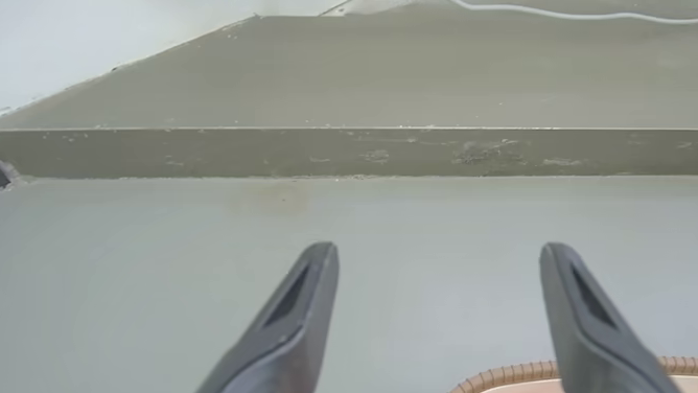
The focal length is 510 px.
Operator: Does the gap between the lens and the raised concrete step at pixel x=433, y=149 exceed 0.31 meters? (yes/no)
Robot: yes
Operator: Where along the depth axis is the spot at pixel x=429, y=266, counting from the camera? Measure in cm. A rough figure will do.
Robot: 53
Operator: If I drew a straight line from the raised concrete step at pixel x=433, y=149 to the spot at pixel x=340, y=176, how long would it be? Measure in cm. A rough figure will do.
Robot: 12
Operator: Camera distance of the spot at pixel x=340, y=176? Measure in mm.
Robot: 628
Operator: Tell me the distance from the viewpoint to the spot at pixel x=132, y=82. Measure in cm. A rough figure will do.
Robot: 67
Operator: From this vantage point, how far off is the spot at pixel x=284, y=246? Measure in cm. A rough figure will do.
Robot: 57
